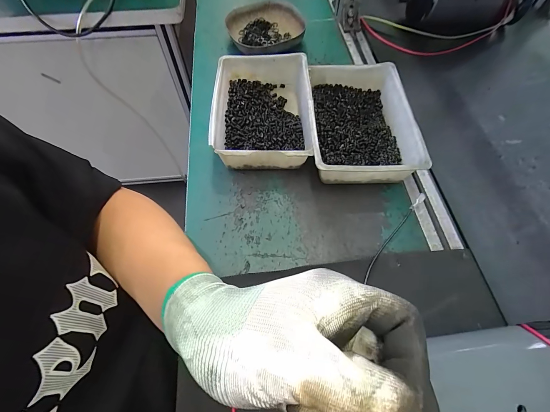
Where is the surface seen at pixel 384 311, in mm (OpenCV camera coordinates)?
(56, 54, 137)

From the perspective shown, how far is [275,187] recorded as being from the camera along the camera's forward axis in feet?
1.223

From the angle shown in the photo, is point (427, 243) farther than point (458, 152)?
No

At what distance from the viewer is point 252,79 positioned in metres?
0.455

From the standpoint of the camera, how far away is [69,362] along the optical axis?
0.640 ft

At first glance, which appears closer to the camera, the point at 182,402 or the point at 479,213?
the point at 182,402

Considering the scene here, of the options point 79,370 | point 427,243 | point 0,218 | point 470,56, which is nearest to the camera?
point 0,218

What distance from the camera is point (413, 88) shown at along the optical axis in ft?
1.610

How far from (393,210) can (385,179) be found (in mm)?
42

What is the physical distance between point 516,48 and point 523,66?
0.050 m

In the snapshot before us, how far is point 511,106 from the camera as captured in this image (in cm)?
43.1

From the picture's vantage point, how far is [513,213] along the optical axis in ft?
1.139

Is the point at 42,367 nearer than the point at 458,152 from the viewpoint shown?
Yes

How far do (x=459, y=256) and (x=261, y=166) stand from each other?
268mm

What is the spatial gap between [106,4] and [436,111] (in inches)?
27.97

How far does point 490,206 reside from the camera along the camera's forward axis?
1.156 feet

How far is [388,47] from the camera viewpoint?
20.29 inches

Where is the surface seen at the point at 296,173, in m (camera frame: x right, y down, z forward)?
(0.030, -0.046, 0.379)

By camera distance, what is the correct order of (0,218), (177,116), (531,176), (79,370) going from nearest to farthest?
(0,218)
(79,370)
(531,176)
(177,116)

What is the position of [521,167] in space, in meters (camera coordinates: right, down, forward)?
(0.349, -0.054, 0.378)

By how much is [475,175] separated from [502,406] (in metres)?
0.284

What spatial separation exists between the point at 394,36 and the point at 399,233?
0.412 meters

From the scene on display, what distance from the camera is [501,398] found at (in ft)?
0.627
